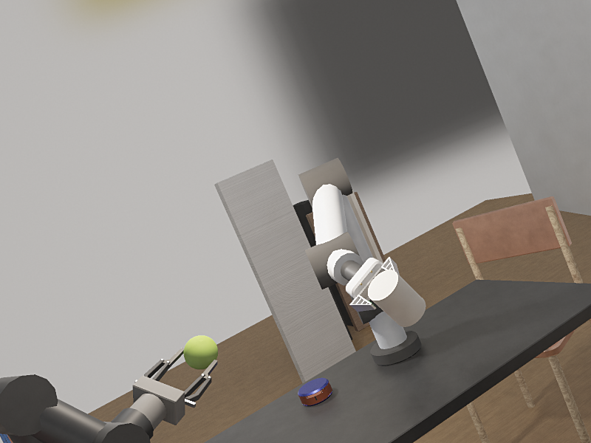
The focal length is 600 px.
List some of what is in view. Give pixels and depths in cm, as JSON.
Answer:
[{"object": "can", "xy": [315, 392], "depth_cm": 147.6}, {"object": "mug", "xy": [397, 298], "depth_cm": 112.8}]

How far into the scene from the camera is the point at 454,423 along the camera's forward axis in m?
2.628

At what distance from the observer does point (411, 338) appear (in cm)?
154.7

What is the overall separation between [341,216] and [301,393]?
0.457m

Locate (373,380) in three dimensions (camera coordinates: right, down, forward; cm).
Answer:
(19.3, 39.4, 148.0)

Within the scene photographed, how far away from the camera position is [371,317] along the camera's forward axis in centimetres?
153.5

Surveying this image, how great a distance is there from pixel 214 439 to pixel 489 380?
0.715 metres

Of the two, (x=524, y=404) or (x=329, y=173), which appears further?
(x=524, y=404)

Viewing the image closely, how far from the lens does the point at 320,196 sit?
4.870 ft

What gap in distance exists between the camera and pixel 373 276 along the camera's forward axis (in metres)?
1.254

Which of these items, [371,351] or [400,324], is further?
[371,351]

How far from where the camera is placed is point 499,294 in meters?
1.685

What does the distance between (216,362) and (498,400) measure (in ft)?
6.058

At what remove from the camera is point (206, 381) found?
118.5 centimetres

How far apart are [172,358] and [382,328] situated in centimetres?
56.3

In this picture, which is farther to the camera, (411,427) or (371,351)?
(371,351)

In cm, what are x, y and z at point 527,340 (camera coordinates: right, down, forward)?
(51.9, 26.7, 133.8)

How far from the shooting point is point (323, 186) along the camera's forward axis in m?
1.495
